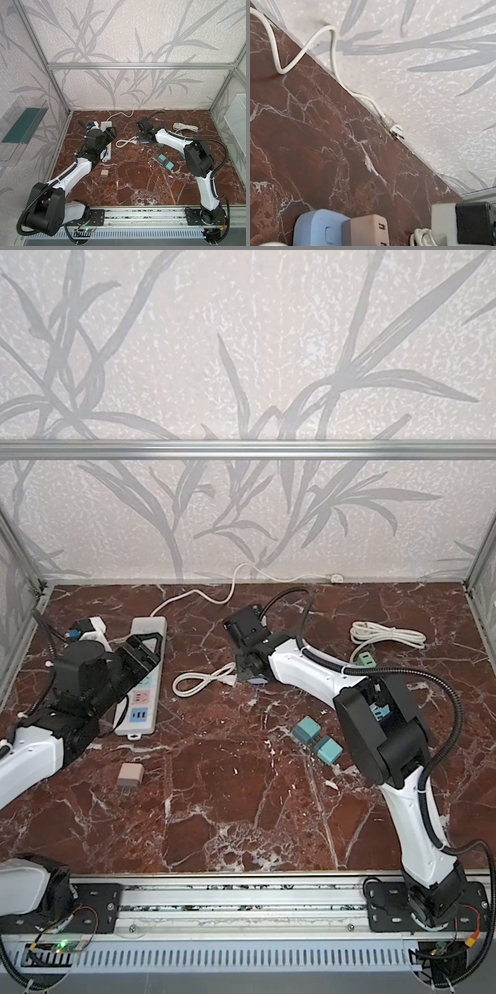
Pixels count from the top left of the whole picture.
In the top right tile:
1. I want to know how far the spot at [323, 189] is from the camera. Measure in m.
0.418 m.
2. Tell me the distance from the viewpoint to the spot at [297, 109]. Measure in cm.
42.3 cm.
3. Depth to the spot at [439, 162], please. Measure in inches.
32.2 in.
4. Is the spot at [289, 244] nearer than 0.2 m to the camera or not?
No.
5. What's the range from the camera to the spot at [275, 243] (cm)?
31.1 cm.
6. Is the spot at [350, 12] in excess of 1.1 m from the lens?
No.
